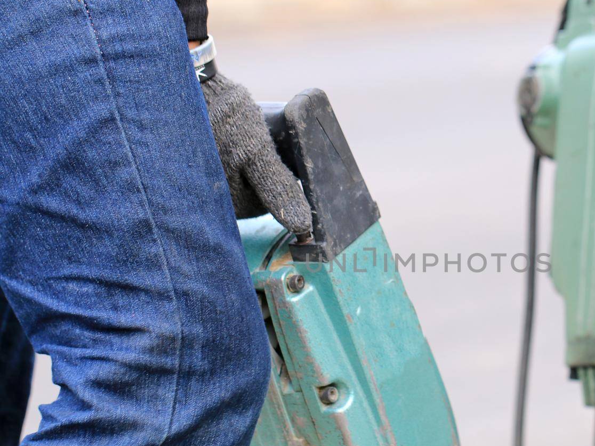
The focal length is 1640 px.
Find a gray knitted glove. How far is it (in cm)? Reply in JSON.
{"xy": [252, 159], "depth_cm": 128.7}
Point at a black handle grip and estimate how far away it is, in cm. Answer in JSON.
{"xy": [322, 173], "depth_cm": 133.6}
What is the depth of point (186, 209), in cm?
115.2
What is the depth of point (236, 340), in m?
1.183
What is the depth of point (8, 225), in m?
1.147
